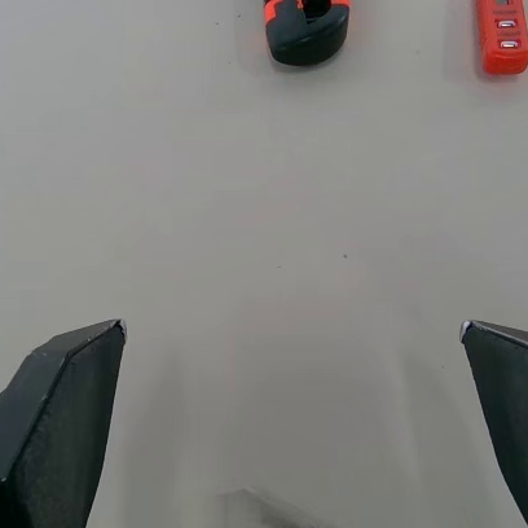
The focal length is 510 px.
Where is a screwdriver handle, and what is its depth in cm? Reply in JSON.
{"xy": [307, 30], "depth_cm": 20.9}
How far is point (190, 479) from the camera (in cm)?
15.0
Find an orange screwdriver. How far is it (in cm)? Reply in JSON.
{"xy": [504, 35], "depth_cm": 20.7}
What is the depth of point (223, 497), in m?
0.148
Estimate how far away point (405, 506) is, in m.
0.141
